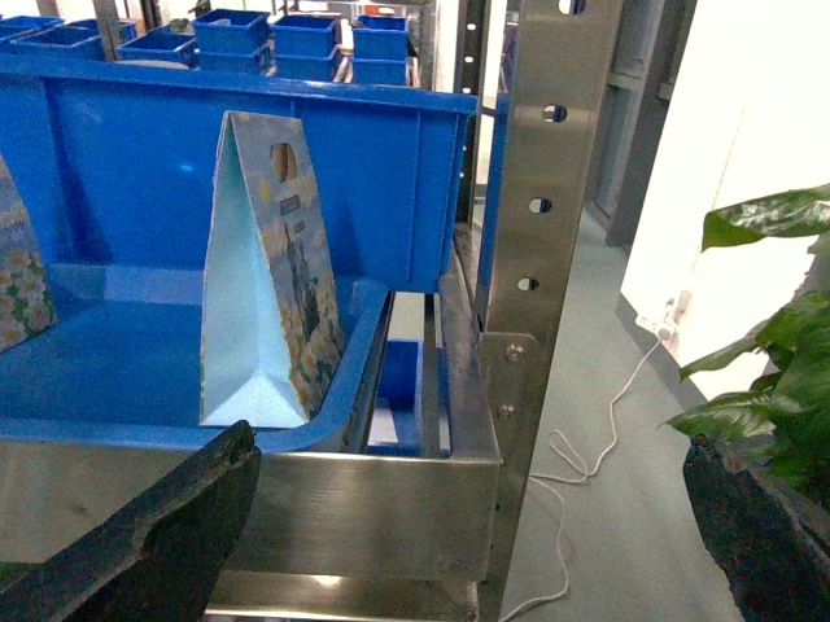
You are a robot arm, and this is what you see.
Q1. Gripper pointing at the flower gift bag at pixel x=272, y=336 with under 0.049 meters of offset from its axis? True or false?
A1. False

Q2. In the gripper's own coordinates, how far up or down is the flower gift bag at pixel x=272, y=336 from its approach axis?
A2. 0.063 meters down

